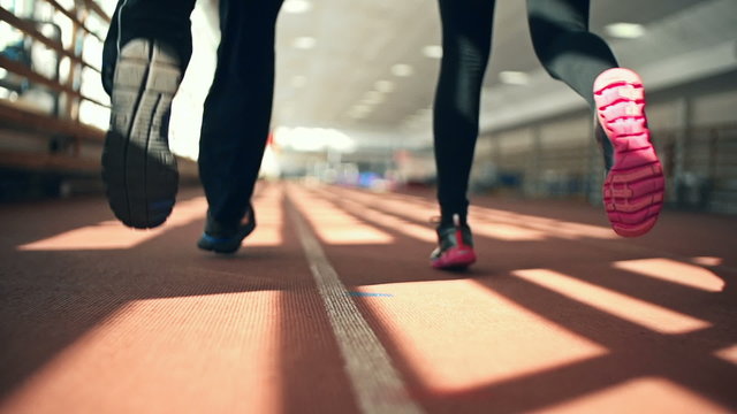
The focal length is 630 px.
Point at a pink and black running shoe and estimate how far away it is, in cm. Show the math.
Position in the image: (629, 154)
Edges: (617, 68), (639, 235)
Size in pixels = √((639 - 617)² + (235 - 68)²) = 168 px
Real size ≈ 25.4 cm
Distance = focal length × real size / size in pixels = 630 × 25.4 / 168 = 95.2 cm
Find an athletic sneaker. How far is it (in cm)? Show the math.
Position in the image: (142, 136)
Edges: (137, 225), (146, 39)
Size in pixels = √((146 - 137)² + (225 - 39)²) = 186 px
Real size ≈ 29.1 cm
Distance = focal length × real size / size in pixels = 630 × 29.1 / 186 = 98.6 cm
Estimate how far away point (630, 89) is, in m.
0.946
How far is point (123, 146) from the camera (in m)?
0.961
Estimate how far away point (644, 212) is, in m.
0.949
